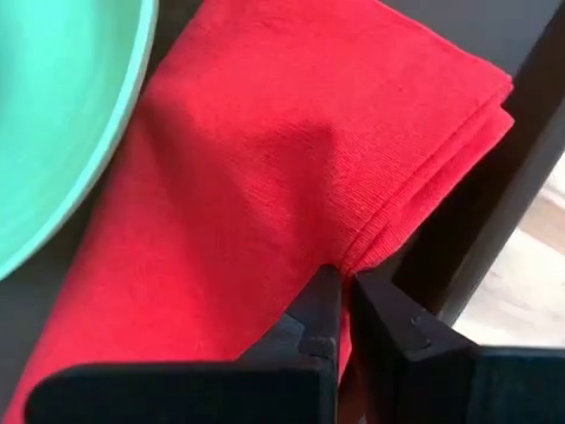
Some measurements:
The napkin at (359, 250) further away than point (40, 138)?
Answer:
no
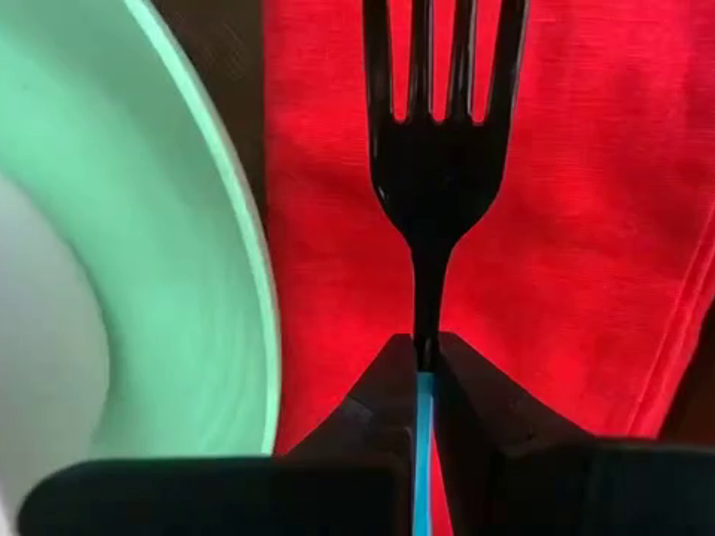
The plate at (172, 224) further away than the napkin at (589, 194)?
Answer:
yes
